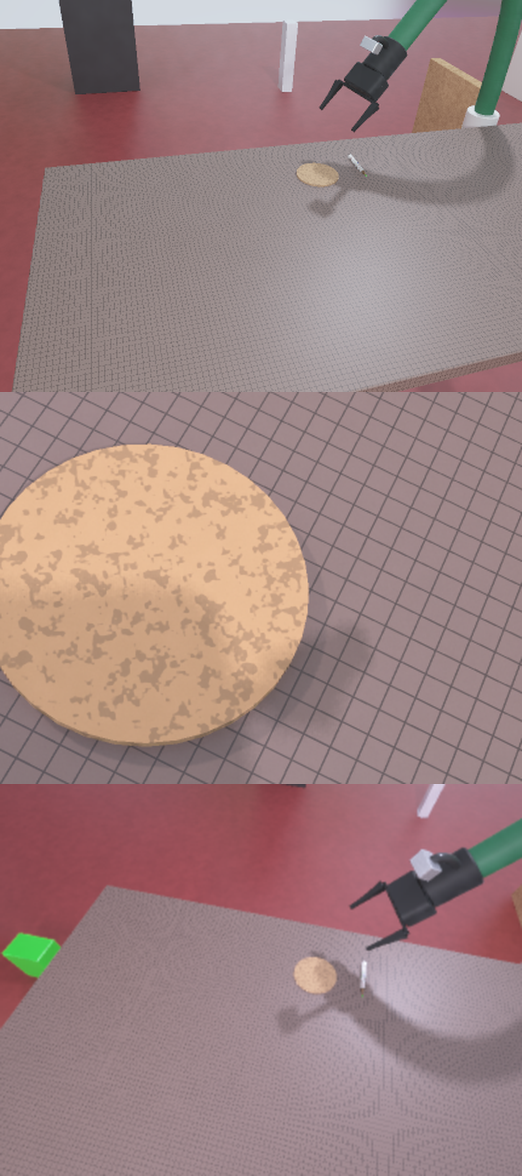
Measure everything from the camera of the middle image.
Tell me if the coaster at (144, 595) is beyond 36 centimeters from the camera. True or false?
false
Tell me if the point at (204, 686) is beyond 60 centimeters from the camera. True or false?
false
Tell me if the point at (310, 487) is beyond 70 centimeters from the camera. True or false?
false
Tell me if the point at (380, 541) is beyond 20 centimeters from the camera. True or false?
true
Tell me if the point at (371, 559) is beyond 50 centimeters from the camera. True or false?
false
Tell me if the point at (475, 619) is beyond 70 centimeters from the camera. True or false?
false
